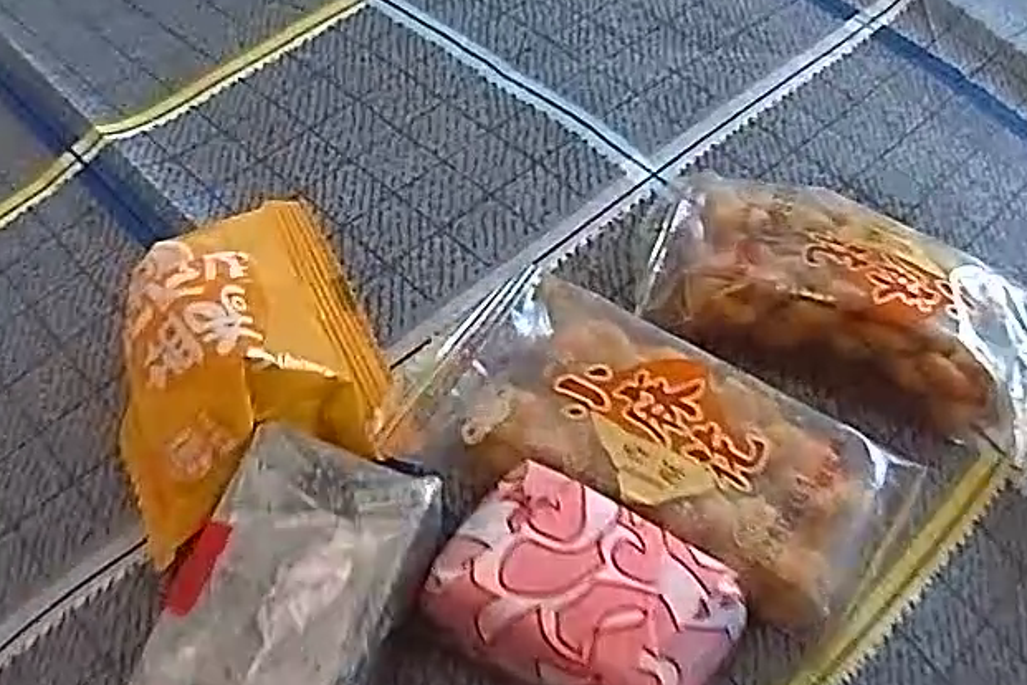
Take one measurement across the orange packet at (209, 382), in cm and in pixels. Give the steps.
True size: about 5.5 cm
Edge pixels: (122, 424), (360, 310)
Apparent size = sqrt((360 - 122)^2 + (424 - 310)^2) = 264 px
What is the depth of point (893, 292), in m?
0.19
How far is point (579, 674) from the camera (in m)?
0.16
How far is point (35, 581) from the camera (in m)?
0.20
